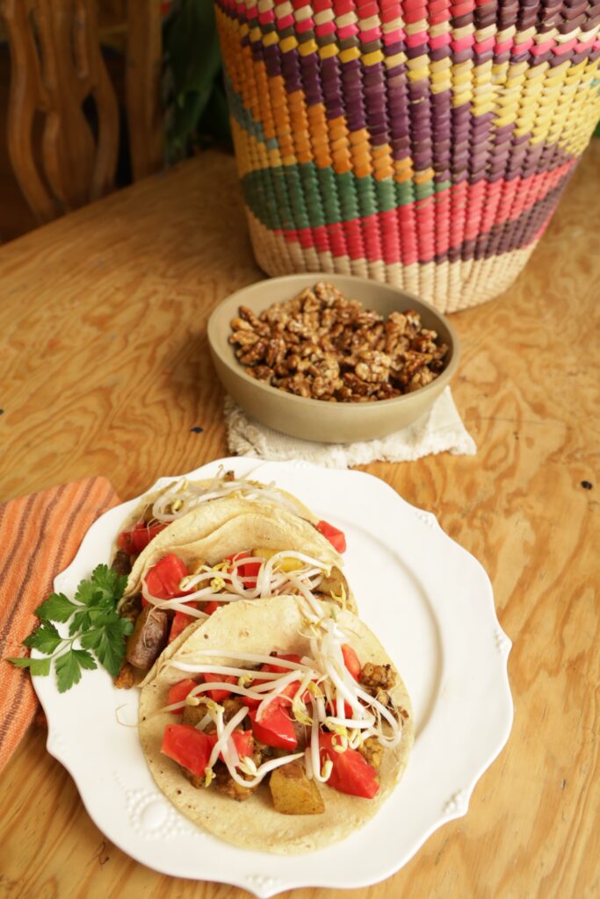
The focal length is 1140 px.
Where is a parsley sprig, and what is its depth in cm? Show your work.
Position in the image: (81, 629)
Opposite edges: (43, 674), (125, 577)
Size in the image = sqrt((125 - 43)^2 + (674 - 577)^2) = 127 px
Real size: about 7.0 cm
Distance = focal length * real size / size in the image = 1140 * 7.0 / 127 = 62.8 cm
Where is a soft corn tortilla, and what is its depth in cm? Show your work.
Position in the image: (258, 808)
Opposite edges: (223, 607), (301, 851)
Size in the image = sqrt((301 - 223)^2 + (851 - 607)^2) = 256 px
Real size: about 12.9 cm
Distance = focal length * real size / size in the image = 1140 * 12.9 / 256 = 57.4 cm
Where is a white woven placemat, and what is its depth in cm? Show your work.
Position in the image: (360, 453)
Opposite edges: (228, 442), (472, 437)
Size in the image = sqrt((472 - 228)^2 + (442 - 437)^2) = 244 px
Real size: about 16.9 cm
Distance = focal length * real size / size in the image = 1140 * 16.9 / 244 = 79.0 cm
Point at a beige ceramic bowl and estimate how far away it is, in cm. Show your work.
Position in the image: (315, 409)
Opposite edges: (212, 351), (449, 380)
Size in the image = sqrt((449 - 212)^2 + (380 - 351)^2) = 239 px
Real size: about 16.1 cm
Distance = focal length * real size / size in the image = 1140 * 16.1 / 239 = 76.8 cm
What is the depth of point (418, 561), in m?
0.682
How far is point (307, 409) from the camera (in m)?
0.748
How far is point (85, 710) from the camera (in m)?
0.600
